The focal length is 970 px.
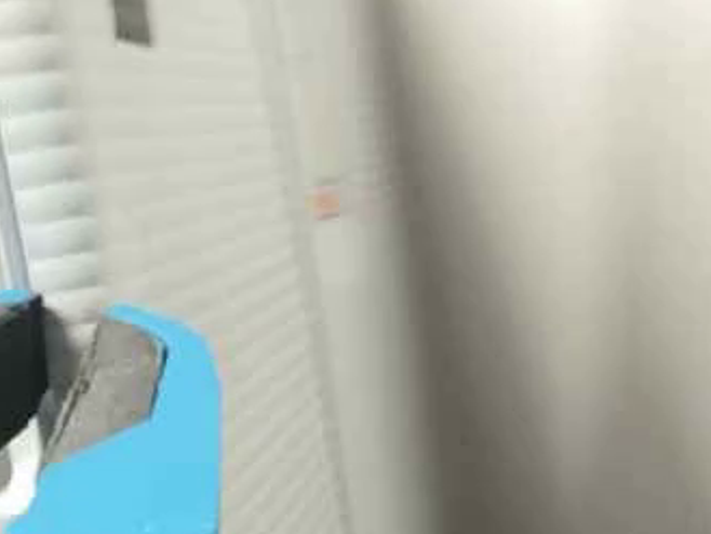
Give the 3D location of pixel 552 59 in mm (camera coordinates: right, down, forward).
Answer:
(79, -84, 393)

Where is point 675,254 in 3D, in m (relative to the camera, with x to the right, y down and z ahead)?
(0.126, -0.005, 0.387)

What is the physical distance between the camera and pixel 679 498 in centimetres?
39.7

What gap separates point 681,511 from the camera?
1.306 ft

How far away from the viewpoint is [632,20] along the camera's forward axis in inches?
15.05

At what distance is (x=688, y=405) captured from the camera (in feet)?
1.287

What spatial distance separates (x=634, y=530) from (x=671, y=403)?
0.183ft

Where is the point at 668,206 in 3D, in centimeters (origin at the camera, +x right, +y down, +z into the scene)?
(12.3, -2.4, 38.6)

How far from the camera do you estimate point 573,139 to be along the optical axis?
394 mm

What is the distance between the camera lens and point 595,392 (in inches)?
15.85

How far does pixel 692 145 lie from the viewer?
0.381 metres

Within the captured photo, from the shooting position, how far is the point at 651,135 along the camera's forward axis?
38.5cm

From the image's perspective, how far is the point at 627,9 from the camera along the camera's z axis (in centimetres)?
38.2
